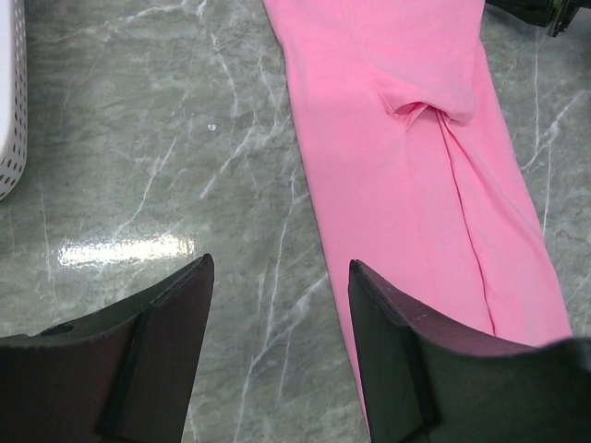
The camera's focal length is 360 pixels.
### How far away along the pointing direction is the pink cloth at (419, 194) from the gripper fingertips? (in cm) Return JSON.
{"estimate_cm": 17.8}

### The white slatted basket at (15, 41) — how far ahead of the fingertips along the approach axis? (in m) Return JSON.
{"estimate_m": 0.148}

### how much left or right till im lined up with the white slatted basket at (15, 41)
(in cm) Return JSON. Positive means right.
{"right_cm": -17.1}

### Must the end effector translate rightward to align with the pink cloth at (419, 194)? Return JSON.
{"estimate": true}

